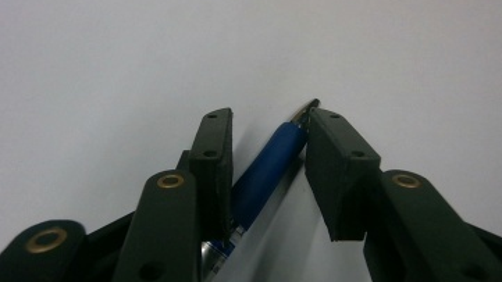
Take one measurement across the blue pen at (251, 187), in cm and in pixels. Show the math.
Physical span: about 1.1 cm
Opposite edges: (239, 179), (267, 198)
Apparent span = sqrt((267 - 239)^2 + (198 - 179)^2) = 34 px
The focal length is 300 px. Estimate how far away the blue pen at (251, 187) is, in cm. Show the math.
Depth = focal length * physical span / apparent span = 300 * 1.1 / 34 = 9.7 cm
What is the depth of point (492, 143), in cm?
10.9
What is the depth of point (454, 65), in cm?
12.2
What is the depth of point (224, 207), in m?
0.074
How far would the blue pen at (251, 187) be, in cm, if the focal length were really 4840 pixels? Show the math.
Depth = focal length * physical span / apparent span = 4840 * 1.1 / 34 = 156.6 cm
